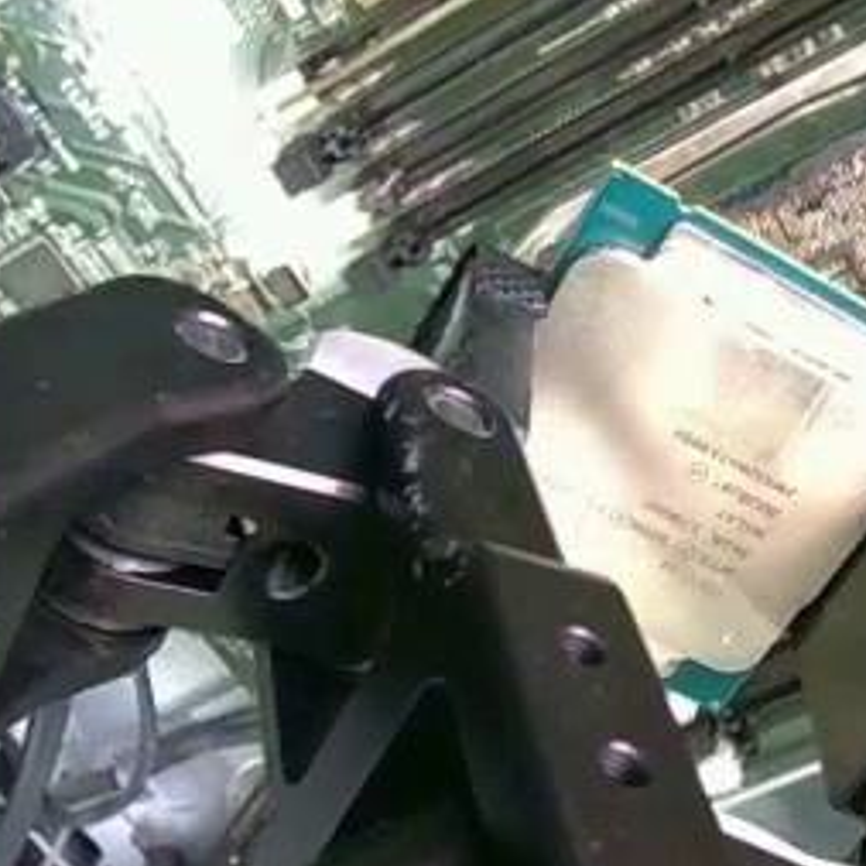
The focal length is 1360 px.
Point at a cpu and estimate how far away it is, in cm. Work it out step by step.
Location: (730, 463)
Edges: (535, 352), (855, 544)
Size in the image = sqrt((855 - 535)**2 + (544 - 352)**2) = 373 px
Actual size ~ 4.2 cm
Depth = focal length * actual size / size in the image = 1360 * 4.2 / 373 = 15.3 cm
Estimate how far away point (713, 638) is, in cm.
15.9
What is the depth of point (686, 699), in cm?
16.6
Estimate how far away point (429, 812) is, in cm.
8.2
